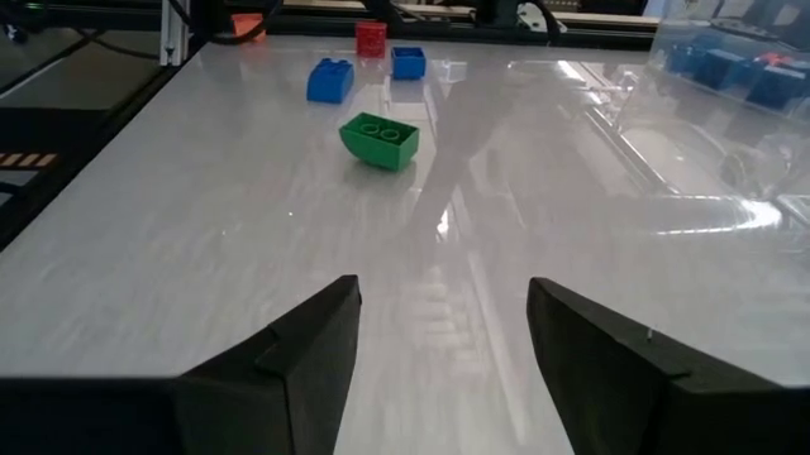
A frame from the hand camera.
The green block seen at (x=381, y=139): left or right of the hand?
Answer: left
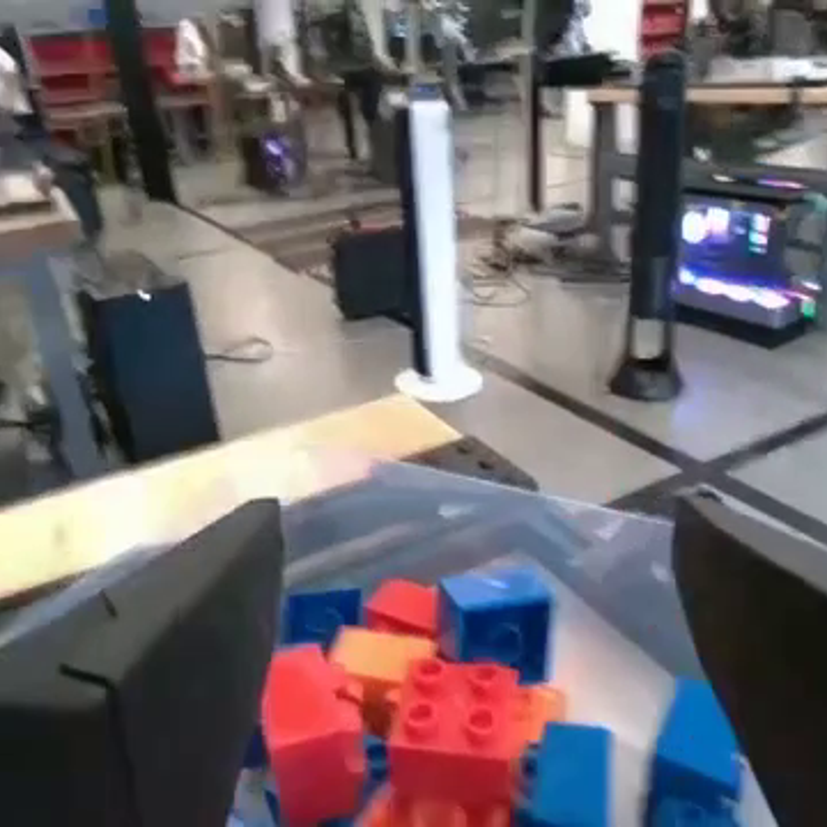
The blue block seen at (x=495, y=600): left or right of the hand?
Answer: right
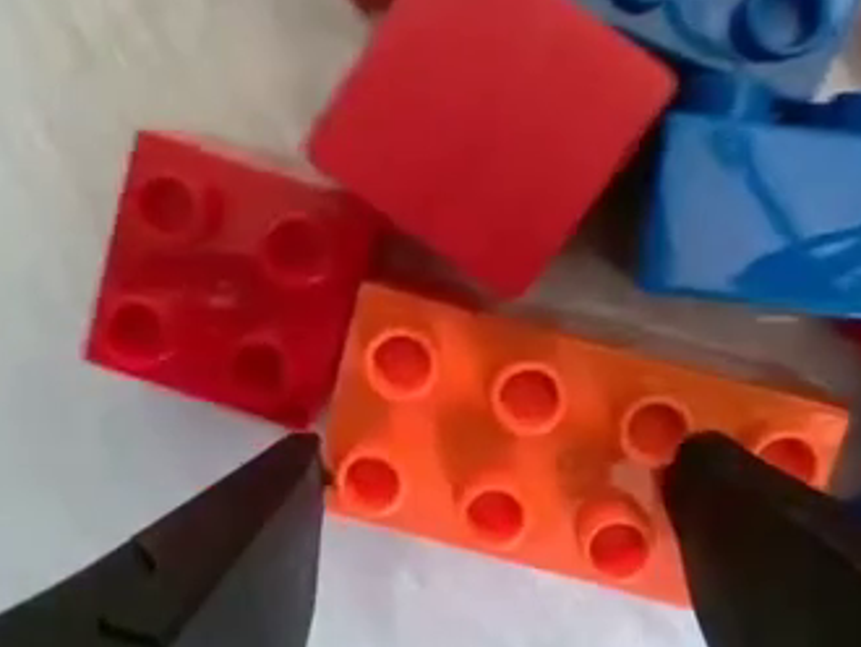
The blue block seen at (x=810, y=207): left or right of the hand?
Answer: right
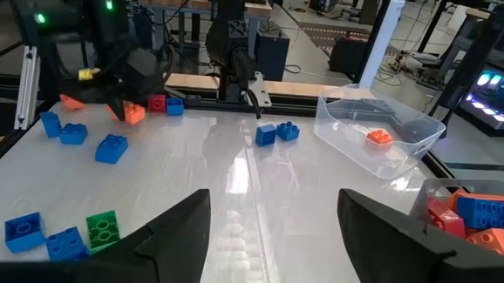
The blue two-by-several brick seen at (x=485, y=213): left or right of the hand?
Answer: right
